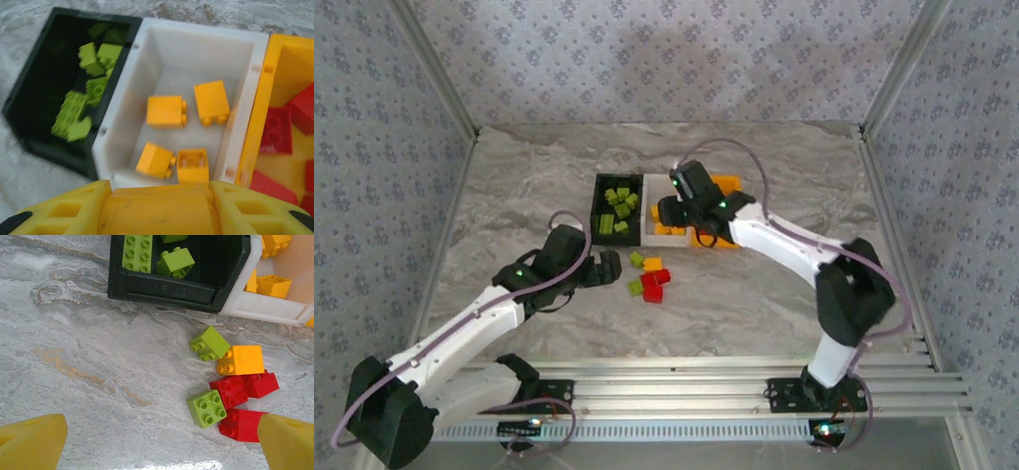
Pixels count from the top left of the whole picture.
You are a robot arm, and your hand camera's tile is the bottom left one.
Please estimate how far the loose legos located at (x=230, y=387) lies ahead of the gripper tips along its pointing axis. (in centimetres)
10.6 centimetres
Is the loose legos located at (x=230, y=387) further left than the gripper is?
No
